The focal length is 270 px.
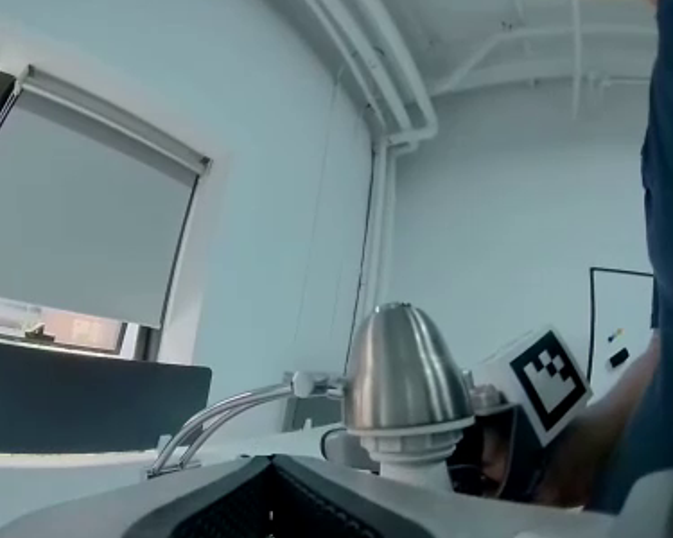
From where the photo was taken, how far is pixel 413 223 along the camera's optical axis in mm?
2036

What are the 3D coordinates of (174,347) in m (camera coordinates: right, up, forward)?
(-0.530, -0.247, 0.762)

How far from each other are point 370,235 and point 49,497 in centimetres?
192.1

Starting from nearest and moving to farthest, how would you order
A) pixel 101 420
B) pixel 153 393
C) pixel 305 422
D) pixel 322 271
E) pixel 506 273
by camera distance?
pixel 101 420, pixel 153 393, pixel 305 422, pixel 322 271, pixel 506 273

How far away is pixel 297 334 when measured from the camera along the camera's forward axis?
1183mm

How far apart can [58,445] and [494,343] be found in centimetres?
197.1

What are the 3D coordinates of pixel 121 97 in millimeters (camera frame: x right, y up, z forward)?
(-652, 606, 668)

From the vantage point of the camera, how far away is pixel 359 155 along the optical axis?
1.900 m

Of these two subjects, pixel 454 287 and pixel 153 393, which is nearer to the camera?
pixel 153 393

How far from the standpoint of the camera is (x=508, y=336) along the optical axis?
151.2 cm

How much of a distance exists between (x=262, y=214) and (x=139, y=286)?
1.758ft

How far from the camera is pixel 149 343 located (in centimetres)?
80.9

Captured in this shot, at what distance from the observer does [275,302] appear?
107.1cm

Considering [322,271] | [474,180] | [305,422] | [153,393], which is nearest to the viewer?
[153,393]

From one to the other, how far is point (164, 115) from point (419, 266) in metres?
1.673

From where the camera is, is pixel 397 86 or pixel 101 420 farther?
pixel 397 86

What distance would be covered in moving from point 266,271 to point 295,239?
240 millimetres

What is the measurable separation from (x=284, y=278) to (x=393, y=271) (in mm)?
1043

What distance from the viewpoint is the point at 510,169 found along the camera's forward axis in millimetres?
1861

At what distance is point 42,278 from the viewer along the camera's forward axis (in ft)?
1.614

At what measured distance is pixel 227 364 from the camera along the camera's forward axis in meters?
0.824

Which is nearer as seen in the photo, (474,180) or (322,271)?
(322,271)

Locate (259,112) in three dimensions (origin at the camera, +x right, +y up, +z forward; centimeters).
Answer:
(-30.0, 68.5, 109.1)
